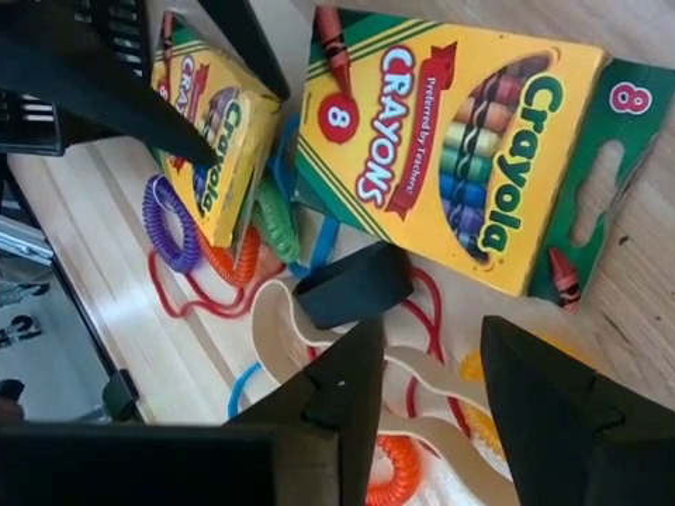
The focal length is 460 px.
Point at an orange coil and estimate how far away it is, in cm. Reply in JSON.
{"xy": [400, 484], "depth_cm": 18.7}
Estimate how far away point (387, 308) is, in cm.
16.2
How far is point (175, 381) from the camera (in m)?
0.304
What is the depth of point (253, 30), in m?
0.139
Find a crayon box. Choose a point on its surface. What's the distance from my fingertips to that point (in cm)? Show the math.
Where the fingertips would meet: pixel (434, 332), depth ≈ 10.9 cm
Crayon box: pixel (447, 153), depth ≈ 13.9 cm
Forward = object depth - fingertip depth = 13.9 - 10.9 = 3.0 cm
Right of the fingertips ≈ 0.7 cm
Down from the fingertips ≈ -4.9 cm
Straight-line distance = sqrt(forward^2 + right^2 + down^2) = sqrt(3.0^2 + 0.7^2 + (-4.9)^2) = 5.8 cm
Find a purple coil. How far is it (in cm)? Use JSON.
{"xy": [182, 257], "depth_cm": 25.6}
